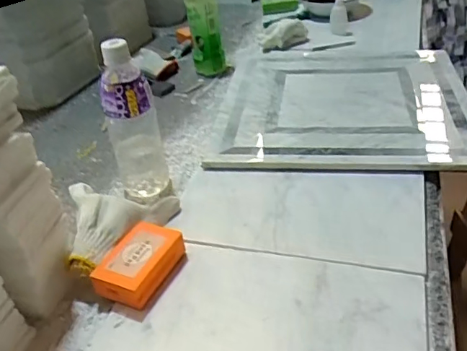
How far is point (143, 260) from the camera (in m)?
0.516
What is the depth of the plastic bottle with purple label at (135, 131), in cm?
63.9
